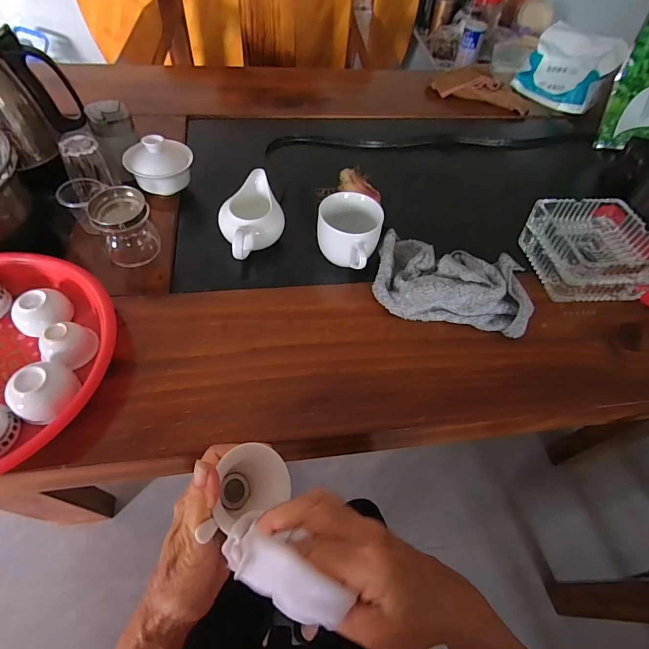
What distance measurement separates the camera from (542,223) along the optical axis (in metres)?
0.470

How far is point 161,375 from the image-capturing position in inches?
15.06

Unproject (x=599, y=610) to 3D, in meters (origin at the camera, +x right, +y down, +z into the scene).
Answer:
(0.576, 0.601, 0.768)

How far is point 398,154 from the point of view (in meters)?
0.656

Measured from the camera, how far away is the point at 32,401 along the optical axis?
328 mm

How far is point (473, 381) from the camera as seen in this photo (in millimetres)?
392

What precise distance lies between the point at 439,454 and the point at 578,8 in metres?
1.493

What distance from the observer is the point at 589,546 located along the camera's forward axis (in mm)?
983

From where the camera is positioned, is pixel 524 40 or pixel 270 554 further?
pixel 524 40

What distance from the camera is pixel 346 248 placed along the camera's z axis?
17.68 inches

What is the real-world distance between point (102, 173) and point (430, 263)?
1.409 ft

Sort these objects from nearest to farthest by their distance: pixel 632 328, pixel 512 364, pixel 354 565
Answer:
pixel 354 565, pixel 512 364, pixel 632 328

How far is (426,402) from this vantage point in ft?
1.225

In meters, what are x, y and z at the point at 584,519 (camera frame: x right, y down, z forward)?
(0.702, 0.529, 1.002)

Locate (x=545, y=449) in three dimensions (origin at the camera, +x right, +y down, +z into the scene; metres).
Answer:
(0.640, 0.366, 1.085)

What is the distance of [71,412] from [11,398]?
5.0 cm

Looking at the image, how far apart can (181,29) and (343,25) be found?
55.3cm

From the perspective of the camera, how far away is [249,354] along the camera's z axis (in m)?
0.402

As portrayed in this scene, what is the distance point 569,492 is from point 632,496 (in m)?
0.171

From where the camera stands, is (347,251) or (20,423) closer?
(20,423)

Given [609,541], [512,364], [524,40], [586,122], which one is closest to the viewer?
[512,364]

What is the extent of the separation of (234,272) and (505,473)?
0.881 meters

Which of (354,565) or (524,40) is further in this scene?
(524,40)
